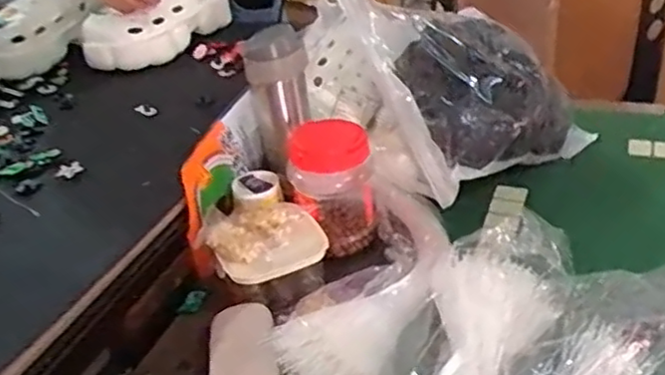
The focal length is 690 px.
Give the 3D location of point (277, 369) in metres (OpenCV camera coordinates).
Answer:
(-0.048, 0.159, 0.599)

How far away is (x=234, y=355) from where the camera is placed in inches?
23.97

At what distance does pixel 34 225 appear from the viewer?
2.229 feet

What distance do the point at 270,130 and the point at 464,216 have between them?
254mm

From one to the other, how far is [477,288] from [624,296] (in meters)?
0.148

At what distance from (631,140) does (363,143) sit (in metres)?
0.412

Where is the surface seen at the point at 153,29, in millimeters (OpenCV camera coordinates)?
(-268, -237, 1028)

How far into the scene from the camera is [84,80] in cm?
100.3

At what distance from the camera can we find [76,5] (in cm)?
104.1

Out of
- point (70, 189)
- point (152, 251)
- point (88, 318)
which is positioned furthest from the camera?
point (70, 189)

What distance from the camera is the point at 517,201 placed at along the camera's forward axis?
83.0cm

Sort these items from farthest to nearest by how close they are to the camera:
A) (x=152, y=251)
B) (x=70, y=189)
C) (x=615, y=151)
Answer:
(x=615, y=151)
(x=70, y=189)
(x=152, y=251)

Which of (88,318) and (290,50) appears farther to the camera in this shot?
(290,50)

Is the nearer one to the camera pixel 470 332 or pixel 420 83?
pixel 470 332

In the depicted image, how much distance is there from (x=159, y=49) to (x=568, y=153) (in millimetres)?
621

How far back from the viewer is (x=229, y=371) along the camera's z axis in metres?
0.594

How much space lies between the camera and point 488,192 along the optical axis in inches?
32.49

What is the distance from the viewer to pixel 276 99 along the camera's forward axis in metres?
0.783

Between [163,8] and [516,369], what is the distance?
2.413 feet

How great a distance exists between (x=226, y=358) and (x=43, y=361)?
0.491 feet

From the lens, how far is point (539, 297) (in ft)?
2.146

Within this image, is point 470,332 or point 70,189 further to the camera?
point 70,189

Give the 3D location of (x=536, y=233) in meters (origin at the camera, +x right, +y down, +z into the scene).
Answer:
(0.223, 0.051, 0.752)
